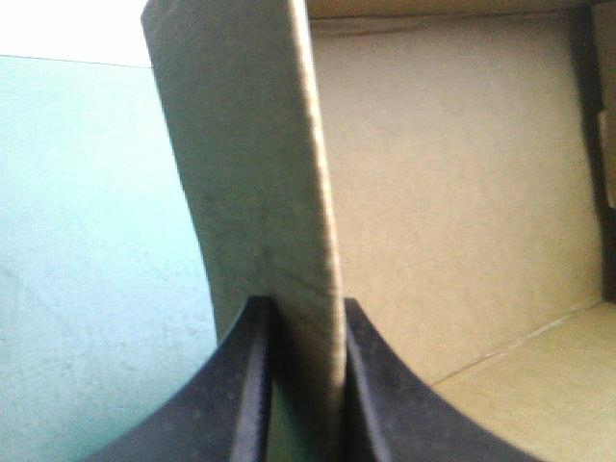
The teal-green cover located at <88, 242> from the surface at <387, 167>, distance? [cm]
Roughly 29.9 centimeters.
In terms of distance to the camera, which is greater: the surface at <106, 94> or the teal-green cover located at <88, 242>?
The surface at <106, 94>.
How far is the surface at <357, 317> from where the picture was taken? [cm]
Roughly 10.3 centimeters.
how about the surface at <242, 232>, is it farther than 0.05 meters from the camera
Yes.
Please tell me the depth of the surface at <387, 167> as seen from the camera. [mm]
Roughly 212 millimeters.
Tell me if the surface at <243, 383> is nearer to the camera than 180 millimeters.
Yes.
